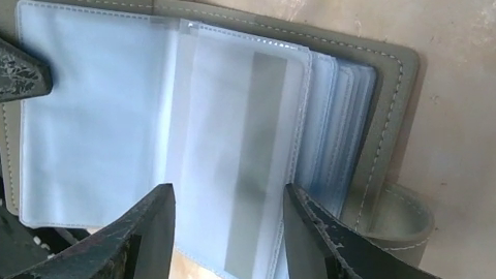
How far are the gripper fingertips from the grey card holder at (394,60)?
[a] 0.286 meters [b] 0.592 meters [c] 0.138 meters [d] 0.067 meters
d
